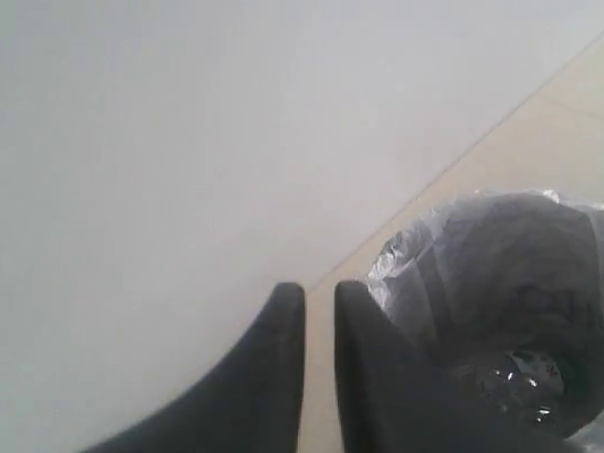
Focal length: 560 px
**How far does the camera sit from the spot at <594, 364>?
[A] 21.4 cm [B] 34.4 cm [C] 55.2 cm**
[C]

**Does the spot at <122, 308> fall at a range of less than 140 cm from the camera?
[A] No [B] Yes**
[B]

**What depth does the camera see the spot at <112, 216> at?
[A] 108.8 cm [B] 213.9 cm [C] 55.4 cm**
[C]

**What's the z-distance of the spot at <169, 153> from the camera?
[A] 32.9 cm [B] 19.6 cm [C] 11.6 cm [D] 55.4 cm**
[D]

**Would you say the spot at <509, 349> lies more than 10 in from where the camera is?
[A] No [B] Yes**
[B]

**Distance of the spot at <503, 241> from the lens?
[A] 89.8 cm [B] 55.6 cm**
[B]

